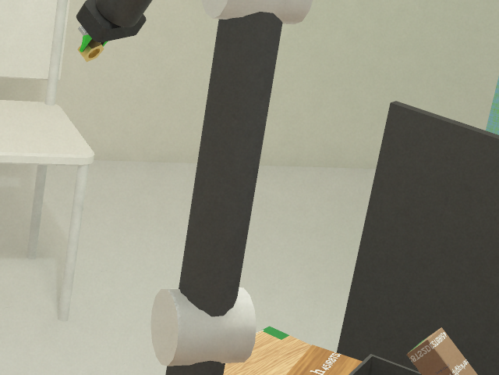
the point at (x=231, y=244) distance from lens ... 1.41 m
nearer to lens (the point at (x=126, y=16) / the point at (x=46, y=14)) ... the point at (x=126, y=16)
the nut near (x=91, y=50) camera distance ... 1.85 m
